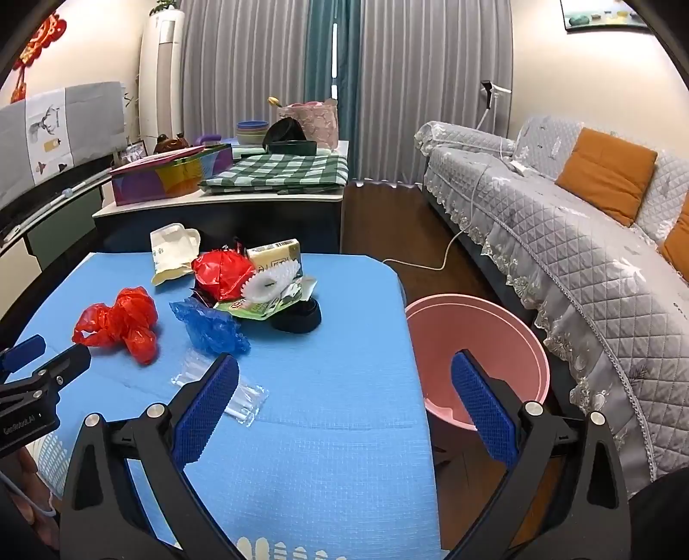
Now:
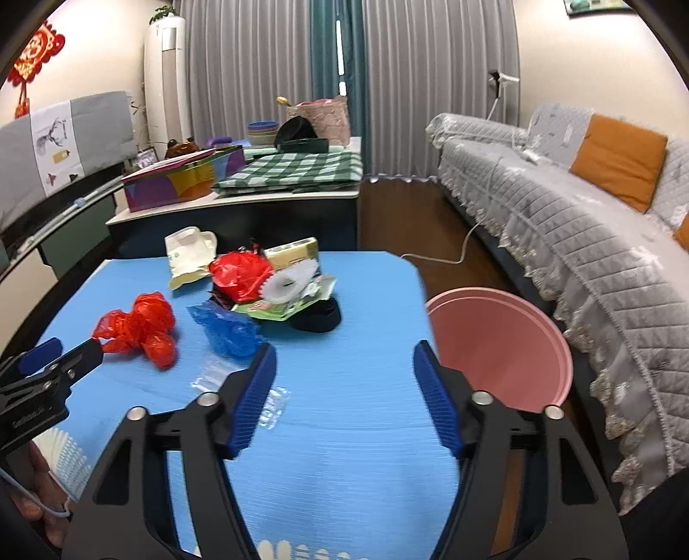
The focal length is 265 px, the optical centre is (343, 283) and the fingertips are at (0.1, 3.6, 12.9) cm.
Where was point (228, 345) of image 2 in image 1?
[209, 342]
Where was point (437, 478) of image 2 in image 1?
[413, 479]
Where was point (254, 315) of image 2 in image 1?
[235, 313]
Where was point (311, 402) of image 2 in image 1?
[288, 400]
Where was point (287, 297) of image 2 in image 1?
[268, 296]
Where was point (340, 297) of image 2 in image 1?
[320, 298]
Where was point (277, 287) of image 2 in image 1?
[259, 287]
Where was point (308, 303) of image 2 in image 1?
[288, 303]
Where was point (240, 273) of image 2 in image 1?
[222, 272]
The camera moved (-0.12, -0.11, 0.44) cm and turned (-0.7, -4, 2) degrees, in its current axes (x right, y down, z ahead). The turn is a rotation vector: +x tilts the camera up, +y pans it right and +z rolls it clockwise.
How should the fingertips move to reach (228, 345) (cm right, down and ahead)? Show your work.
Match in image 1: (209, 342)
Lens distortion: too large to triangulate
Depth ≈ 25.0 cm
Right of the camera ≈ -11.9 cm
Down from the camera ≈ 6.4 cm
Offset = (right, down, depth) − fingertips = (-11.9, 6.4, 25.0) − (0.1, 3.6, 12.9) = (-12.0, 2.8, 12.1) cm
Between the fingers? no
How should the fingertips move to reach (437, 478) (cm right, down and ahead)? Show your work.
Match in image 1: (413, 479)
Lens distortion: too large to triangulate
Depth ≈ 15.9 cm
Right of the camera ≈ 7.4 cm
Down from the camera ≈ 15.6 cm
Offset = (right, down, depth) − fingertips = (7.4, 15.6, 15.9) − (0.1, 3.6, 12.9) = (7.3, 12.0, 3.0) cm
Between the fingers? no
